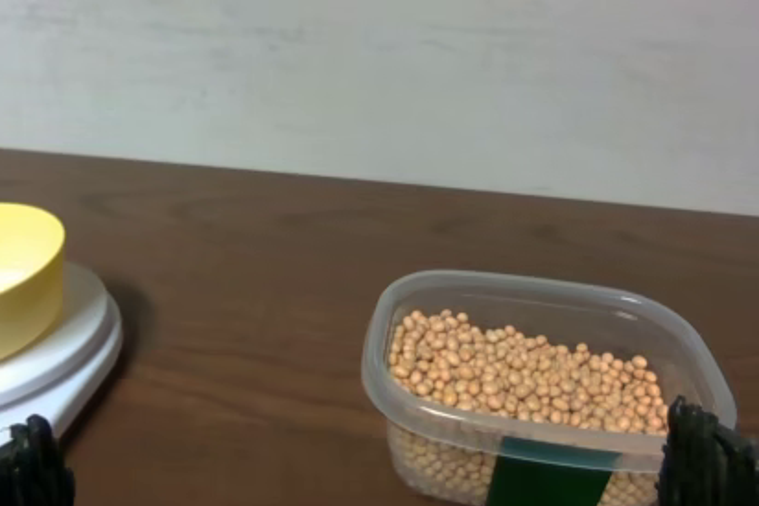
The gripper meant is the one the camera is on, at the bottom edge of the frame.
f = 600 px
**Question:** Left or right of the gripper: the green label at (x=544, y=492)? Answer in a sentence.
**Answer:** Horizontally, the green label at (x=544, y=492) is offset from the gripper to the right.

